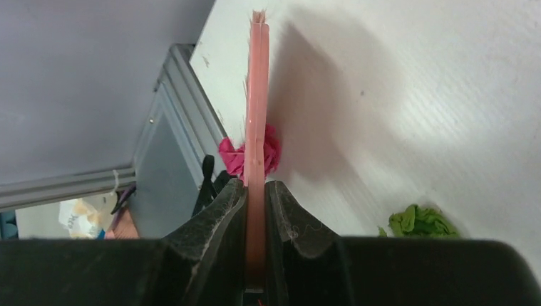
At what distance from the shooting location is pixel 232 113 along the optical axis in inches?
12.78

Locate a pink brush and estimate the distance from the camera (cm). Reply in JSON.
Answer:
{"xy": [256, 103], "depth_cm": 15.6}

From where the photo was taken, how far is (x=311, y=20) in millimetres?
234

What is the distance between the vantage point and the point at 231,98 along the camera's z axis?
12.65 inches

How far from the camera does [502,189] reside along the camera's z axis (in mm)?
159

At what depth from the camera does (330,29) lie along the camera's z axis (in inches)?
8.76

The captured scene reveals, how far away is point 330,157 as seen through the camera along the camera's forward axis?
0.780 feet

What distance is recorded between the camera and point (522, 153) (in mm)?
151

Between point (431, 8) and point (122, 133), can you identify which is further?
point (122, 133)

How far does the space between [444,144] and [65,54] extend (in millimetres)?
386

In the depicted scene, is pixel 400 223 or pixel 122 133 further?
pixel 122 133

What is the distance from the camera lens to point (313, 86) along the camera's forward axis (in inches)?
9.45

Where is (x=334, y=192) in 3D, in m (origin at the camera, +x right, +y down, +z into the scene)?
(0.049, 0.030, 0.239)

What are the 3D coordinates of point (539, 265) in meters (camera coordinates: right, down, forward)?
(0.130, 0.054, 0.153)

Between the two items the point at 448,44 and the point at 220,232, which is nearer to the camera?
the point at 220,232

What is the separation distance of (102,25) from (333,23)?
0.863ft

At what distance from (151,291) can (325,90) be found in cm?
21.7

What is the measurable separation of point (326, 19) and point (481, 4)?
0.098 metres
